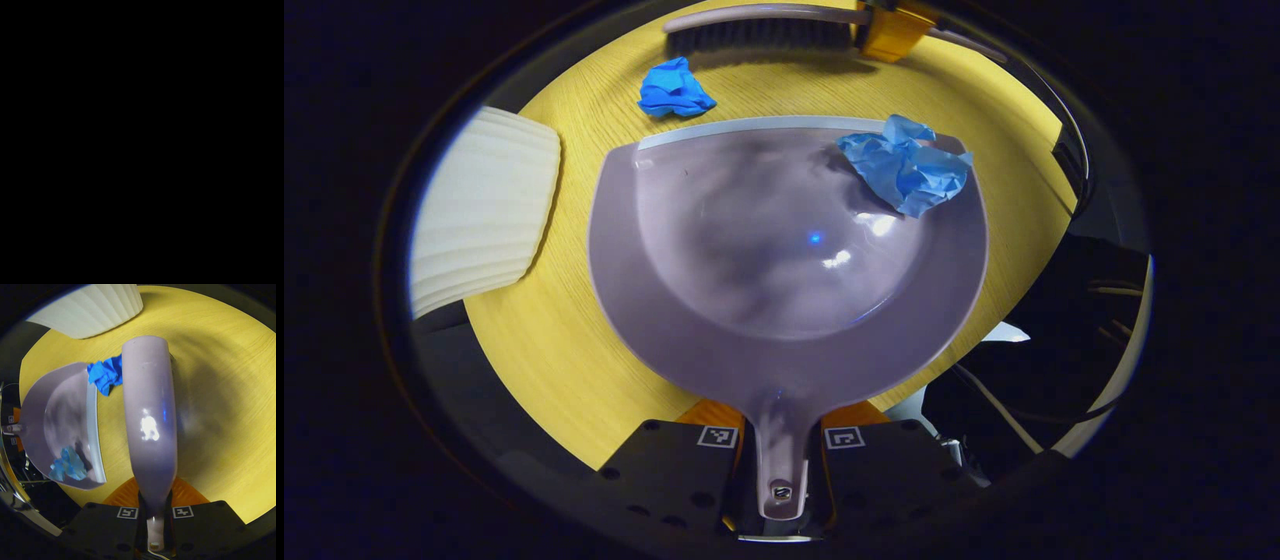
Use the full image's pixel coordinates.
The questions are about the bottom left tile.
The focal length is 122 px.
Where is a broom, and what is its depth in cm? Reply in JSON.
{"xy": [150, 410], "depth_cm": 7.3}
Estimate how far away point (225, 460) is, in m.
0.131
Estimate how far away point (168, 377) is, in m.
0.075
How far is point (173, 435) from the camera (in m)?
0.080
